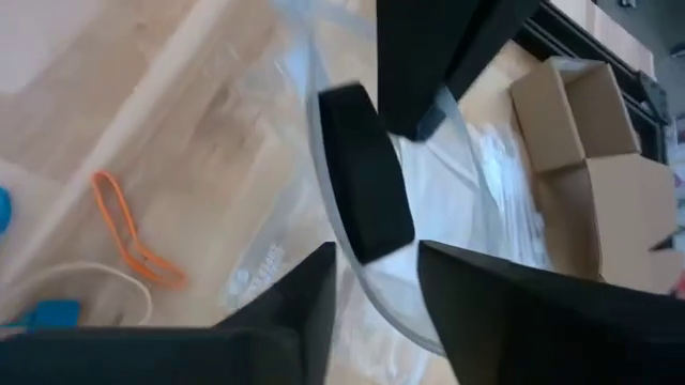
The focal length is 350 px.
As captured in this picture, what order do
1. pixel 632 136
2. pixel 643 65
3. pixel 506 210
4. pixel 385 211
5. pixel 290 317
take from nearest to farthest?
pixel 290 317, pixel 385 211, pixel 506 210, pixel 632 136, pixel 643 65

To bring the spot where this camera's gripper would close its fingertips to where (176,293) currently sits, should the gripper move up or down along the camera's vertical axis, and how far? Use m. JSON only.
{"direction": "down", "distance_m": 0.040}

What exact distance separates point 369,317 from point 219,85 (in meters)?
0.199

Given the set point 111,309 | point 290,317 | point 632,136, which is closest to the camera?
point 290,317

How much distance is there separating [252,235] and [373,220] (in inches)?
5.76

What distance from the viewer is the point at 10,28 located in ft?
0.673

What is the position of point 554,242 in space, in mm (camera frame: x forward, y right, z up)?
(347, 212, -48)

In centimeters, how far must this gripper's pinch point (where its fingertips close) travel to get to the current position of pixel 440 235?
19.2

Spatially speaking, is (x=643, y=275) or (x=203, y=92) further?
(x=643, y=275)

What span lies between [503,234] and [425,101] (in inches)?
10.52

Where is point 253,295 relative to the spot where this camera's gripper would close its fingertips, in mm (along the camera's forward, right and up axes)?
(113, -70, -46)

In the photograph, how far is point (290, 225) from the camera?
243 millimetres

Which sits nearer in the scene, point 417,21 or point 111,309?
point 417,21

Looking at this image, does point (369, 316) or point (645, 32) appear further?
point (645, 32)

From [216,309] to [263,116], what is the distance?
0.453ft

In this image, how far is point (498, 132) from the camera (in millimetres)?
351

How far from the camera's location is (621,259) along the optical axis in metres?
0.331

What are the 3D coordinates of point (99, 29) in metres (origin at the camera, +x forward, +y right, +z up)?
(0.225, -0.162, 0.109)

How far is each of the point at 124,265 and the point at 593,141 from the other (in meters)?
0.469

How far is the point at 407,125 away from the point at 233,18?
0.235 meters

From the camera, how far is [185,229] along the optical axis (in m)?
0.216

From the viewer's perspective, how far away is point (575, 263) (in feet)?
1.155

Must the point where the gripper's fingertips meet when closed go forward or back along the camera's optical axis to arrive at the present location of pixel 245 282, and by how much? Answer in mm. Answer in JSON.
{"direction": "forward", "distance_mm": 113}

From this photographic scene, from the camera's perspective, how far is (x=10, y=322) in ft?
0.555

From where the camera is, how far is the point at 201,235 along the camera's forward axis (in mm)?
219

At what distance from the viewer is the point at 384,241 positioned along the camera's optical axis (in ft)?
0.347

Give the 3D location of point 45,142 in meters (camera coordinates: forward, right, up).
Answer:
(0.197, -0.173, 0.030)
